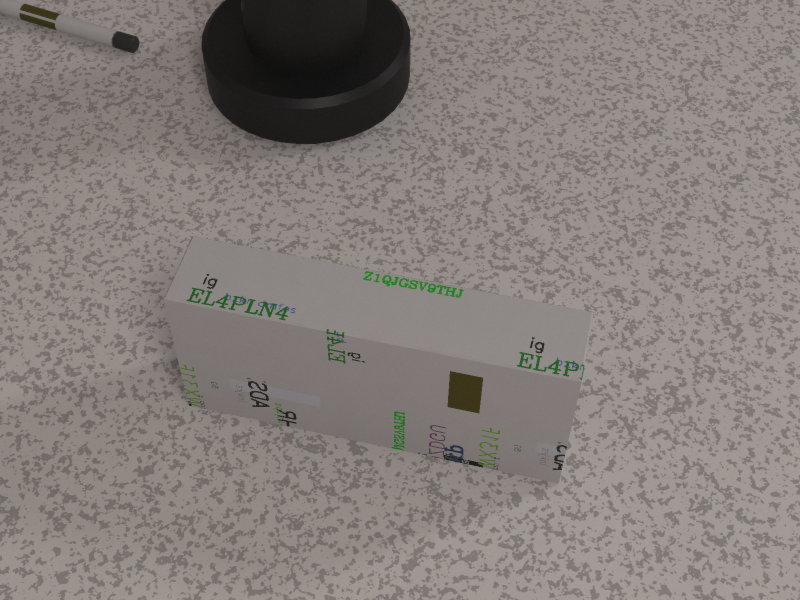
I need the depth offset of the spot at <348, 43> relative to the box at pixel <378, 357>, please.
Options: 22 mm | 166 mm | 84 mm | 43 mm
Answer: 166 mm
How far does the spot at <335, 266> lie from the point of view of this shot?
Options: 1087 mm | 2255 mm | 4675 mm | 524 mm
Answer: 524 mm
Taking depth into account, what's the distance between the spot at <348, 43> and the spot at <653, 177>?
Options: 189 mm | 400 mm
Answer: 189 mm
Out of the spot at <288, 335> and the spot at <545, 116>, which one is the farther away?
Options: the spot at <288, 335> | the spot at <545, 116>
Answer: the spot at <545, 116>
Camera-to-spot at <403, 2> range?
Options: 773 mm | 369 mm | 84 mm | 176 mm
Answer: 773 mm
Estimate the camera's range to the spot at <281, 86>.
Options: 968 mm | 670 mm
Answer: 670 mm
